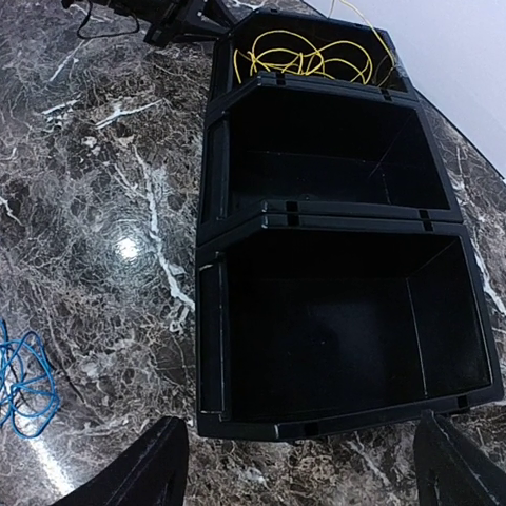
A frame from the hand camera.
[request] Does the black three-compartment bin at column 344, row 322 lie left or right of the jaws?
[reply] right
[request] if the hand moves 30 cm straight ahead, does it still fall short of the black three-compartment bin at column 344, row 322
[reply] No
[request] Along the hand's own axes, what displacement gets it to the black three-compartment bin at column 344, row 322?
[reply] Right: 3.2 cm / down: 7.3 cm / forward: 15.6 cm
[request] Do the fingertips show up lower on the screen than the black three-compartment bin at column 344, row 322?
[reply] Yes
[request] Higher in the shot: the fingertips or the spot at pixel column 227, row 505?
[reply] The fingertips
